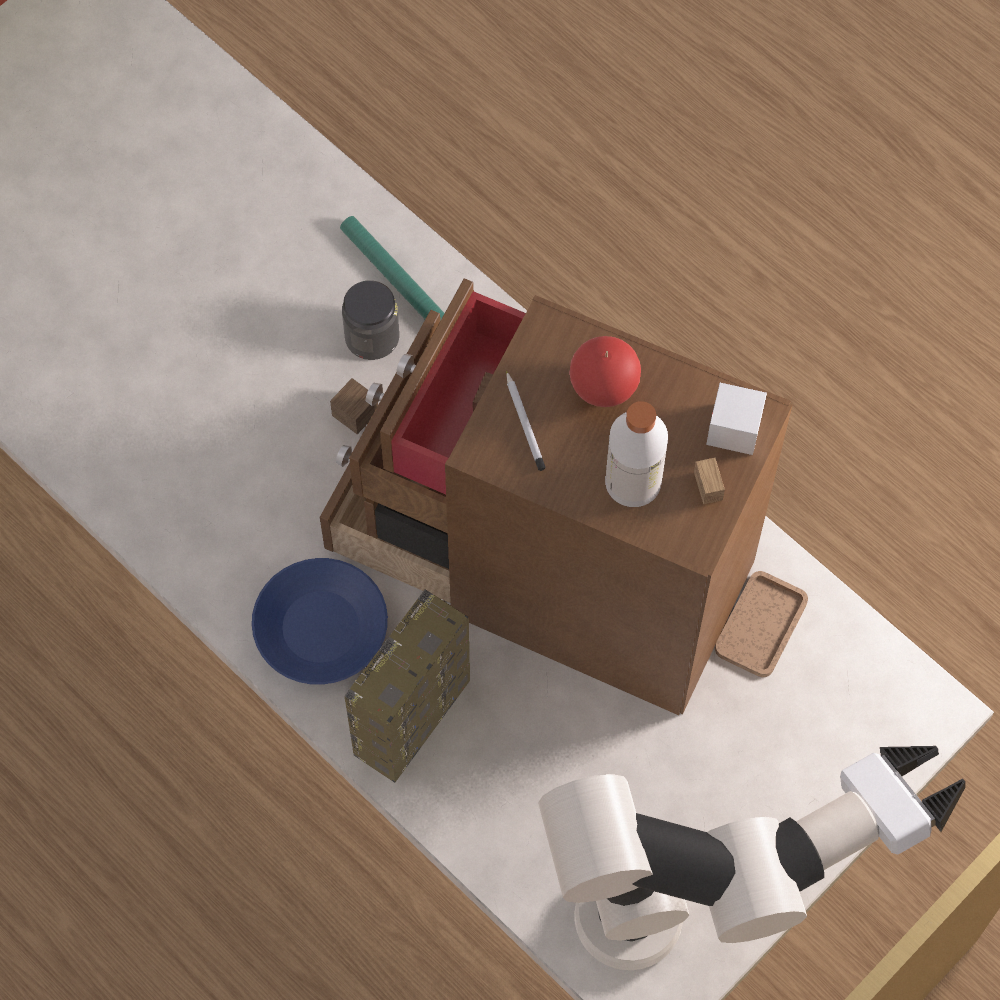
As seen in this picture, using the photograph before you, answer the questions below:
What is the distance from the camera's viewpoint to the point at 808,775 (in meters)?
3.007

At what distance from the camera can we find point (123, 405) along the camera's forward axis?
3207 millimetres

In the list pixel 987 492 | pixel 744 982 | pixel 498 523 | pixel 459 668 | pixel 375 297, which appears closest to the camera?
pixel 498 523

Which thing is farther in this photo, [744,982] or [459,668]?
[744,982]

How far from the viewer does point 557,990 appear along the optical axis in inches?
143.99

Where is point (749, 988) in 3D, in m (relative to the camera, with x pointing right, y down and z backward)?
(0.362, 0.709, -3.659)

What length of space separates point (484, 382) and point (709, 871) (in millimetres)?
603

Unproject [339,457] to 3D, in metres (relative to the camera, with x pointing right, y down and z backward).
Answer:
(-0.198, -0.052, -3.104)

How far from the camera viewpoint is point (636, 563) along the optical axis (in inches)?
106.05

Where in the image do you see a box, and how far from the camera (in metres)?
(409,685), 2.829 metres

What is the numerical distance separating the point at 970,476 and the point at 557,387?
1441 millimetres

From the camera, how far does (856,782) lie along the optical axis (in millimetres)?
2669

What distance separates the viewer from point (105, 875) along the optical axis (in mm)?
3726

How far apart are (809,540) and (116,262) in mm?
1243

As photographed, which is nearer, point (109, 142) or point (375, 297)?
point (375, 297)

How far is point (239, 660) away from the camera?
3.065m

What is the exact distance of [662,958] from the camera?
2907 mm

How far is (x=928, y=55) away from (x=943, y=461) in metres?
0.770

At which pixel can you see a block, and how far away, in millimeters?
(352, 406), 3160 millimeters
